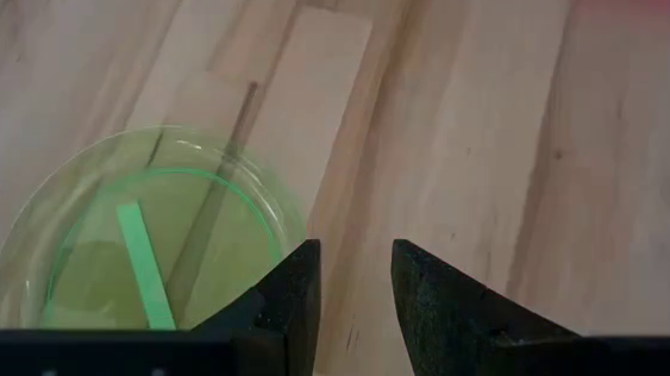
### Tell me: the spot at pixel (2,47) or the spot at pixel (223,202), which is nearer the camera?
The spot at pixel (223,202)

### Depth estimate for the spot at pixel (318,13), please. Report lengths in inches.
Roughly 8.3in

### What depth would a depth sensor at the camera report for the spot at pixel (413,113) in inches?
Roughly 7.6in

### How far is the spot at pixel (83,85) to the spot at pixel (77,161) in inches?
Roughly 1.8in

